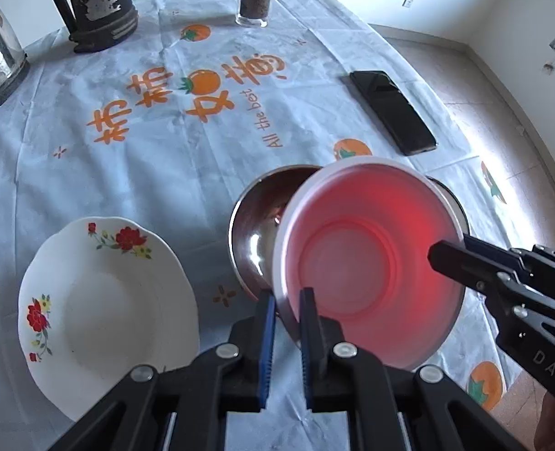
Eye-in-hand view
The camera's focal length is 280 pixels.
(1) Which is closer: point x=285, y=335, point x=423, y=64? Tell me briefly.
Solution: Looks like point x=285, y=335.
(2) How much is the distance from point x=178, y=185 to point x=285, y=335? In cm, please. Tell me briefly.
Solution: It's about 17.9 centimetres.
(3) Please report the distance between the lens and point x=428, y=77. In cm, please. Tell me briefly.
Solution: Roughly 183.0 centimetres from the viewpoint.
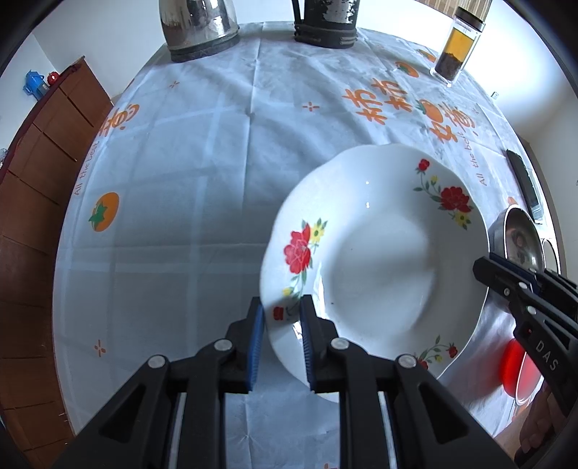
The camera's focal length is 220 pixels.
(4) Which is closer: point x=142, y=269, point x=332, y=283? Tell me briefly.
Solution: Looks like point x=332, y=283.
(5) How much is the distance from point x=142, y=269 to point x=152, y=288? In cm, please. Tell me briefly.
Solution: It's about 2.3 centimetres.
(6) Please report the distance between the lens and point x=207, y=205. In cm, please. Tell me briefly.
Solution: Roughly 20.5 centimetres from the viewpoint.
